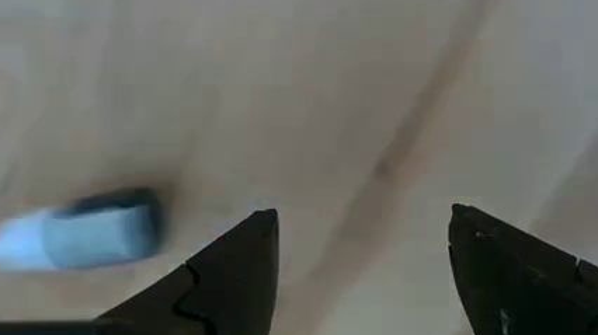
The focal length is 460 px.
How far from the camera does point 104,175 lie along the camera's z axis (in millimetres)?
140

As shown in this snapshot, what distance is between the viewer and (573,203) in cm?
12.9

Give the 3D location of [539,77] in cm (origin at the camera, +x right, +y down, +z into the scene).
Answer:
(6.6, -2.5, 12.0)

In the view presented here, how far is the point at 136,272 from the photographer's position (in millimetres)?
149

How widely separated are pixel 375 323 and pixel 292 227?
41 mm

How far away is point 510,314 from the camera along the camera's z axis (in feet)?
0.256

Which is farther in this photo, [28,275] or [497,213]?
[28,275]

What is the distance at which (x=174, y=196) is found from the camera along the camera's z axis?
0.459ft

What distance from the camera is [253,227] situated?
93 mm

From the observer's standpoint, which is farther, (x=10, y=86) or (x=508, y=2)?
(x=10, y=86)

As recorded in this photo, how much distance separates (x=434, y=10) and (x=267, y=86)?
5.0 cm

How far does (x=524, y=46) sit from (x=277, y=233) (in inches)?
3.23

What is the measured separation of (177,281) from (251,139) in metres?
0.067

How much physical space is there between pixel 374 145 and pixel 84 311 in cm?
11.0

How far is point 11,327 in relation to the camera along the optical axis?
0.038 metres

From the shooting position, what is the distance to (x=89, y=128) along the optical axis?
5.36 inches

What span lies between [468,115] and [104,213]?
0.344ft

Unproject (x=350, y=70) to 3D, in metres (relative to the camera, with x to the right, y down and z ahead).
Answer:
(0.014, -0.027, 0.124)

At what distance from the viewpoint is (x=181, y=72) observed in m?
0.129

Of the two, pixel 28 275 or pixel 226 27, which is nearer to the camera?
pixel 226 27

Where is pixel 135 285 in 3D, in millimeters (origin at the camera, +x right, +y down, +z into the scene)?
(-52, 38, 150)
